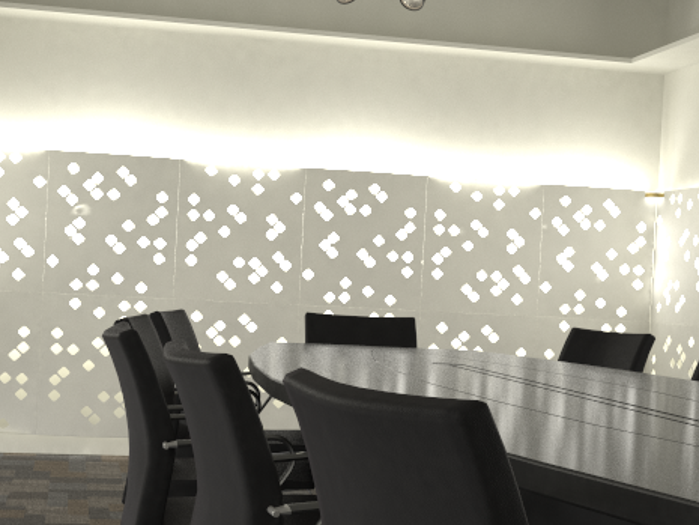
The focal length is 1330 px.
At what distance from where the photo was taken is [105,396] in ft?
20.6

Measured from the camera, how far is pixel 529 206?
6.57 m

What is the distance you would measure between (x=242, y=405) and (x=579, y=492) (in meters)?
0.52

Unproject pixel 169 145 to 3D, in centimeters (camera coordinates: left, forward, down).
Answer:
(86, 635, -56)

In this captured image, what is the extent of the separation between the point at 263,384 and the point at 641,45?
4.45 meters

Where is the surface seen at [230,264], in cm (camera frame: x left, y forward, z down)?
(56, 626, 1)

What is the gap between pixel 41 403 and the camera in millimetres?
6082

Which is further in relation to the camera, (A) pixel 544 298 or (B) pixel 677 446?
(A) pixel 544 298

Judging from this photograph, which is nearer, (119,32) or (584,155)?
(119,32)

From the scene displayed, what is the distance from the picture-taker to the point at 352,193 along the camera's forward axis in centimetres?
653

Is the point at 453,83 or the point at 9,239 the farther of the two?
the point at 453,83

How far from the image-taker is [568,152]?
22.2 ft

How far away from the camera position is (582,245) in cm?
662

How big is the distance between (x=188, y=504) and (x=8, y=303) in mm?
3485

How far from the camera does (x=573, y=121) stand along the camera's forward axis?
6767mm

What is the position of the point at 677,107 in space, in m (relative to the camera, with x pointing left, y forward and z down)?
(-1.64, 6.70, -0.77)

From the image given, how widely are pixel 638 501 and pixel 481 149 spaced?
530 centimetres

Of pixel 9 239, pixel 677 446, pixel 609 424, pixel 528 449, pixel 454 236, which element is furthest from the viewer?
pixel 454 236

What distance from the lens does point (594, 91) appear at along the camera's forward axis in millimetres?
6791

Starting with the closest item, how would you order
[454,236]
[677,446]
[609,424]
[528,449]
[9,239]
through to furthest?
[528,449]
[677,446]
[609,424]
[9,239]
[454,236]

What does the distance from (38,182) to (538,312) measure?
98.0 inches

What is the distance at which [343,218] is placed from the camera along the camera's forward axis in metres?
6.37

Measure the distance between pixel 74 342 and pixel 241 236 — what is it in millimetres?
913
